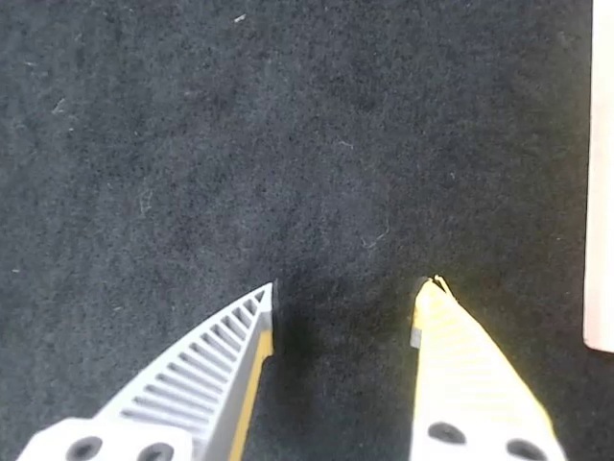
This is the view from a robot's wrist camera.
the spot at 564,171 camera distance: 13 centimeters
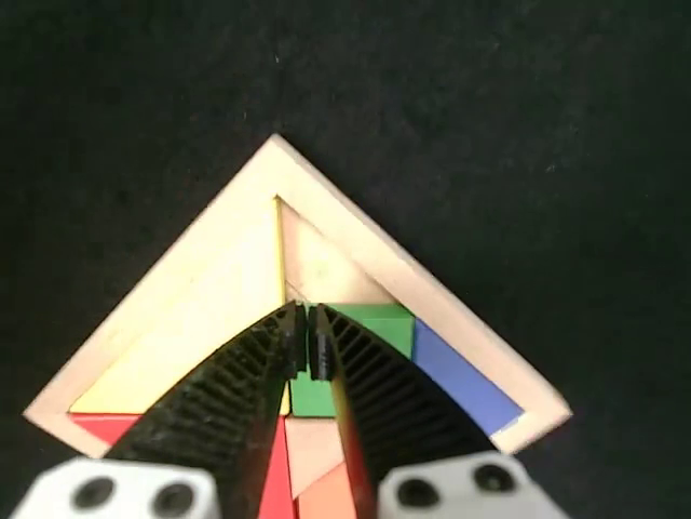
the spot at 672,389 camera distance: 16 centimeters
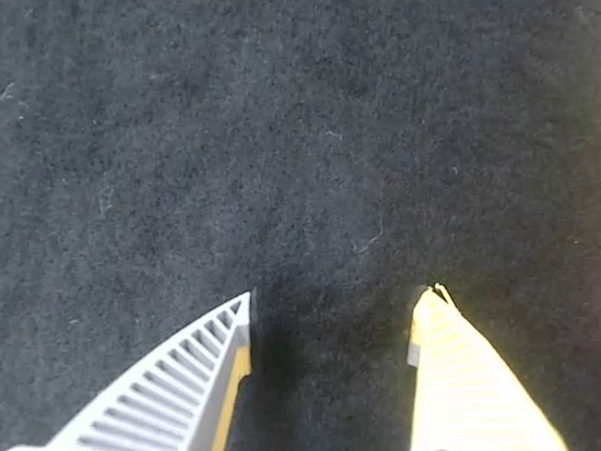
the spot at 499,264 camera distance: 13 centimeters
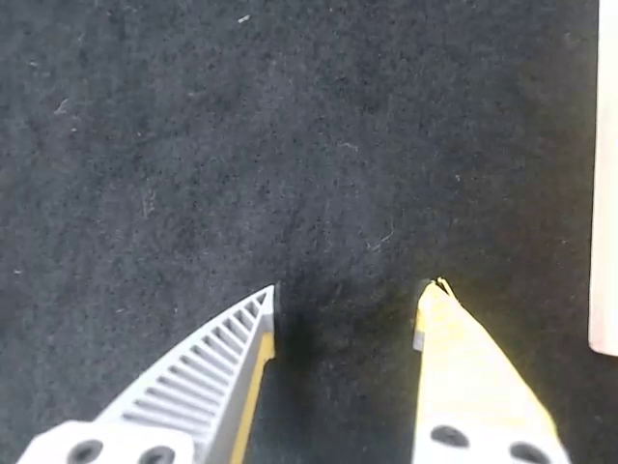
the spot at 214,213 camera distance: 13 centimeters
